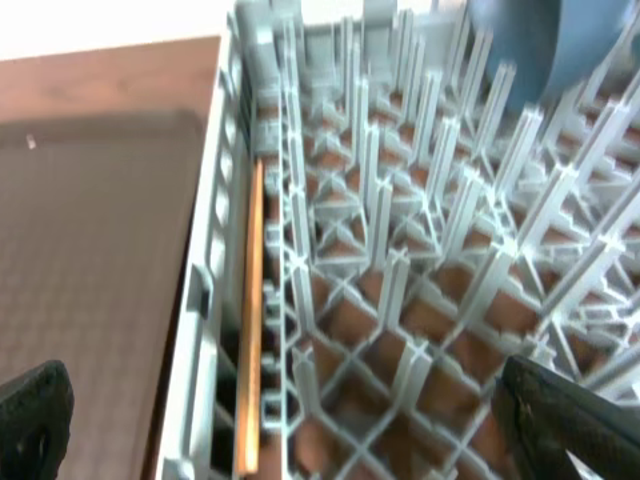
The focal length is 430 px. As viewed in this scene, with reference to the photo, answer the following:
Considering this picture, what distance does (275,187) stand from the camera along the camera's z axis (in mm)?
372

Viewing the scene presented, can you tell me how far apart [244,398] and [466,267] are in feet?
0.593

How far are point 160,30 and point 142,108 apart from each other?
6.20 inches

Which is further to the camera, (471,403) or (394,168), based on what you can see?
(394,168)

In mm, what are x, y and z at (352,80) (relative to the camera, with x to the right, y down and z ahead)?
(29, -145, 397)

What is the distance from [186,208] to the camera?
0.378 meters

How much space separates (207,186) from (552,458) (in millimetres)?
219

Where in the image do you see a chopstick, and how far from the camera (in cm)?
(252,320), 28.7 cm

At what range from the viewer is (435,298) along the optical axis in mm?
304

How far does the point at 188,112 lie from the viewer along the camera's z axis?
45.2cm

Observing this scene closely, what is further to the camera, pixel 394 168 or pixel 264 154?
pixel 264 154

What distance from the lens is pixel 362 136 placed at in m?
0.371

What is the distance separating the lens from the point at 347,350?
0.955ft

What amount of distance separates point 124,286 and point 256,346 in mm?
131

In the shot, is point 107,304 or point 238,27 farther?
point 238,27

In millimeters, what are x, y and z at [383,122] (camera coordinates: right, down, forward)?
(60, -114, 425)

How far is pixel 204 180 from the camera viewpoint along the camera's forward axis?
262 millimetres

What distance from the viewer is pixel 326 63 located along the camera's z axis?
44.8cm
